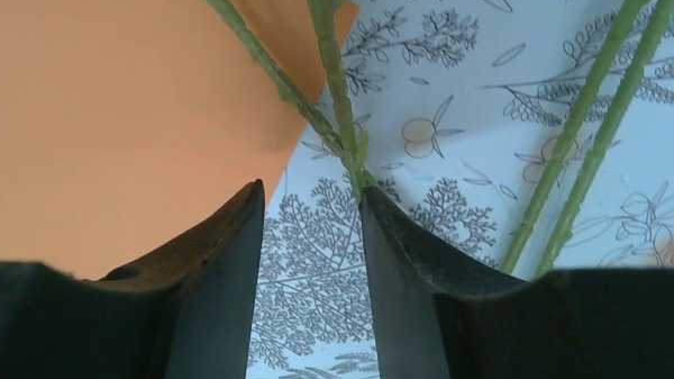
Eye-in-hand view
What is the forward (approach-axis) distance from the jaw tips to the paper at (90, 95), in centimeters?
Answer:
3.2cm.
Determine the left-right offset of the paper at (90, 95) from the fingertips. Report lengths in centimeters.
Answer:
8.0cm left.
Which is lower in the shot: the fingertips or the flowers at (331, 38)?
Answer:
The fingertips.
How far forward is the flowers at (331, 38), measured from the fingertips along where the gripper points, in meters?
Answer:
0.032m.
